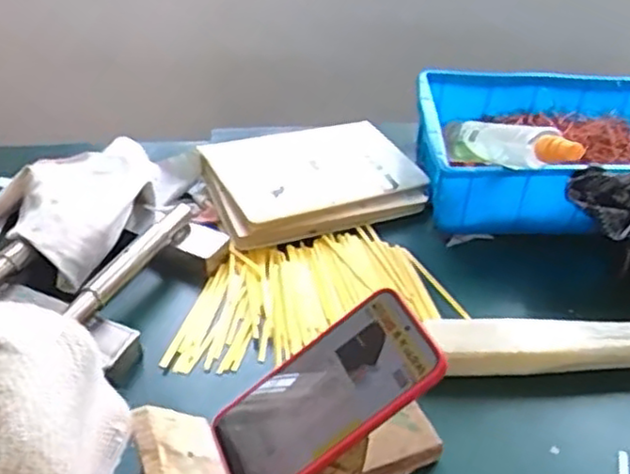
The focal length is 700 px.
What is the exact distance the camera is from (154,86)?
5.043 ft

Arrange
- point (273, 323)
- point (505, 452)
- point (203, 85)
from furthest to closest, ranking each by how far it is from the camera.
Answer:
point (203, 85), point (273, 323), point (505, 452)

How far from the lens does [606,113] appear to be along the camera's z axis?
787 mm

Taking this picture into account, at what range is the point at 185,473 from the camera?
44.4 centimetres

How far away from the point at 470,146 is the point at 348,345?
0.300 metres

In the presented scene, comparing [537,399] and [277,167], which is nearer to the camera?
[537,399]

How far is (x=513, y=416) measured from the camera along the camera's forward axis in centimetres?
54.7

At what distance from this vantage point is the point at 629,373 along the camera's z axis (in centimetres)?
57.8

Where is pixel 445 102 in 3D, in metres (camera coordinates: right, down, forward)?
(0.149, -0.155, 0.806)

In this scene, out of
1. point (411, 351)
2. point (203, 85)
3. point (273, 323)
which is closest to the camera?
point (411, 351)

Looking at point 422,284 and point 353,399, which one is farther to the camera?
point 422,284

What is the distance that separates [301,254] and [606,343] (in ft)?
0.923

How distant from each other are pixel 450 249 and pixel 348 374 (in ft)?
0.891

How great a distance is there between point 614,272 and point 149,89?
1.140 metres

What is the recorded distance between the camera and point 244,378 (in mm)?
560

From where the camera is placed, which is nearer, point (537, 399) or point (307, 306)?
point (537, 399)

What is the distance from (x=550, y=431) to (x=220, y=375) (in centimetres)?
26.0

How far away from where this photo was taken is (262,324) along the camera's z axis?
604 mm

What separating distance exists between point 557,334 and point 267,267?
261 mm

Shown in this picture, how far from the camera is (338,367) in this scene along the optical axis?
0.476m

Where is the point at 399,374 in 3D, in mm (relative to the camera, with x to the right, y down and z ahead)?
(54, 88, 448)

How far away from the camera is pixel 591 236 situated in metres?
0.697

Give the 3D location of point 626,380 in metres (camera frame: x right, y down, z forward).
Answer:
(0.257, 0.118, 0.576)
